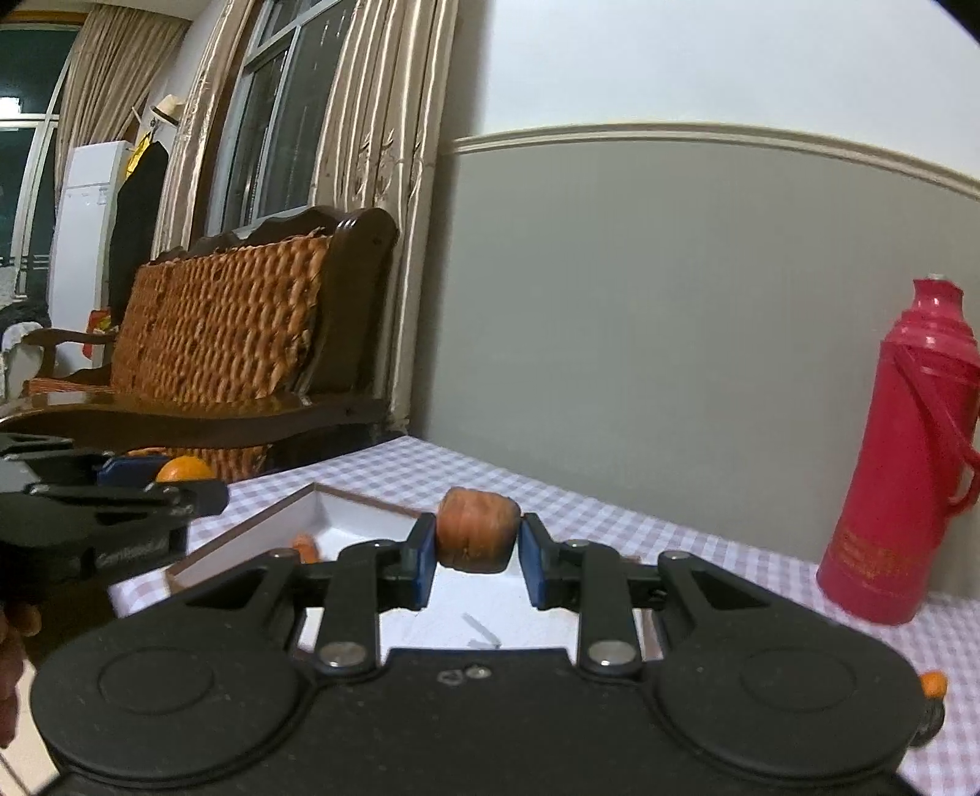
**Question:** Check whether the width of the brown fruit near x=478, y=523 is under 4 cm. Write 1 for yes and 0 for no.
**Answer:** 1

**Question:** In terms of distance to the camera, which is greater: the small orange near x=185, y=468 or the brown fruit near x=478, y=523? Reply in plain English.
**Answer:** The small orange.

